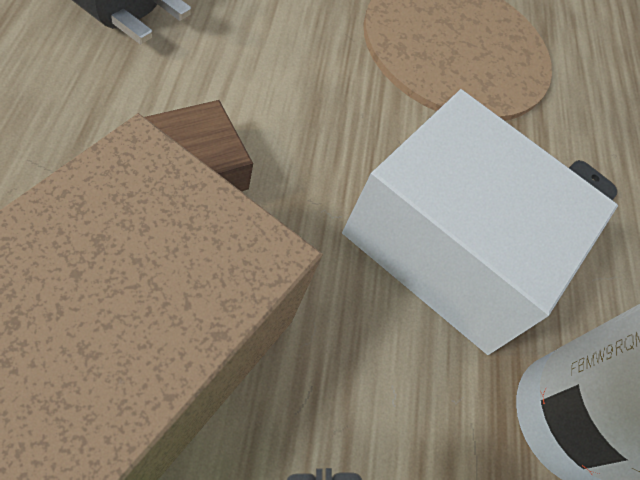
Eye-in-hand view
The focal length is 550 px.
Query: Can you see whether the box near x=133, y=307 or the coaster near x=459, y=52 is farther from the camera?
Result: The coaster
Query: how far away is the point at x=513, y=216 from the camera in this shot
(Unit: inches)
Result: Around 7 in
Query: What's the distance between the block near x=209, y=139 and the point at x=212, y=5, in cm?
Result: Around 9 cm
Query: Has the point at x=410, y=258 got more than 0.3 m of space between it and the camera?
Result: No
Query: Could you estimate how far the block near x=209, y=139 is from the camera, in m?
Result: Around 0.19 m
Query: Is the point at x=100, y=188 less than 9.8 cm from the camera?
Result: No
